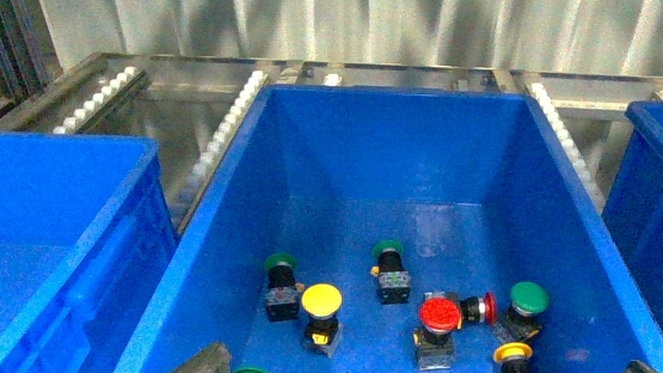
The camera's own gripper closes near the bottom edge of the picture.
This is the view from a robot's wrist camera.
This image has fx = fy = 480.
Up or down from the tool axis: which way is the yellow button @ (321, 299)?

Down

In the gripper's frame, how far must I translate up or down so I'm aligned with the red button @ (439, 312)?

20.9 cm down

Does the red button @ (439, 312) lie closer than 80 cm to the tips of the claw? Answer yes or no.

Yes

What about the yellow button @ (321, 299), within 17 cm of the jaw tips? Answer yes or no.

No

